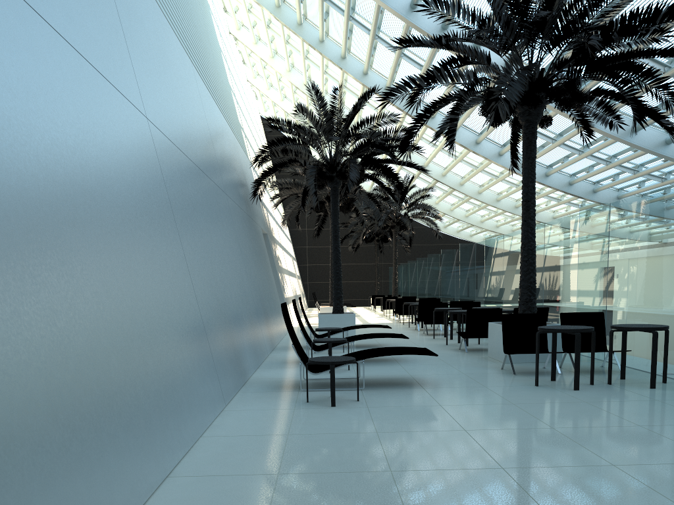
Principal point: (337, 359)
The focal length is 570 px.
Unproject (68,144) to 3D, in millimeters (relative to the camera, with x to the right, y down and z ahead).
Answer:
(-1790, -1427, 3820)

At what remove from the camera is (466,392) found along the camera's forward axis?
723cm

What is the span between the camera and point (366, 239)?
36596mm

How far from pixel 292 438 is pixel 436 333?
11.6 m

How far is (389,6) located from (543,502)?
49.3ft

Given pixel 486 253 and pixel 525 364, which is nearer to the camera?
pixel 525 364

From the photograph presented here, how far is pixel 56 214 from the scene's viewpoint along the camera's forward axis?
3.38m

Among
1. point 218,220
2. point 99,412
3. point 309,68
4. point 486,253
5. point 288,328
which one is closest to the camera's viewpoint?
point 99,412

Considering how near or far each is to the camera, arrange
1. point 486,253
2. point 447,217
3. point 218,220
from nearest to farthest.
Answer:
point 218,220 → point 486,253 → point 447,217

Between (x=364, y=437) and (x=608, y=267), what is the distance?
260 inches

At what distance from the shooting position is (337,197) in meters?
15.6

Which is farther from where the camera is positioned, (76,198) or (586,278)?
(586,278)

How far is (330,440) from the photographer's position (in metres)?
5.05

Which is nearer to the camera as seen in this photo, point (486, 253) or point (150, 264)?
point (150, 264)

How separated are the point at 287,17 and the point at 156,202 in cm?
1813

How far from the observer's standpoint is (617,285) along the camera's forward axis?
9.35m

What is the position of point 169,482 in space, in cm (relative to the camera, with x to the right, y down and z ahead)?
(-118, 87, 403)

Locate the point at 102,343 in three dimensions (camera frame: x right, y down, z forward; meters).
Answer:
(-1.47, -0.10, 3.58)

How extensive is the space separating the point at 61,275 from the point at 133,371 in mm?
950

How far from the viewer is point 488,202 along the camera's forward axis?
2734 centimetres

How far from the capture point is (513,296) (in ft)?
47.7

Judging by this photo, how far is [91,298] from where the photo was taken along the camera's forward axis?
141 inches

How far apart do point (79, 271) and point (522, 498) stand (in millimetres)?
3086
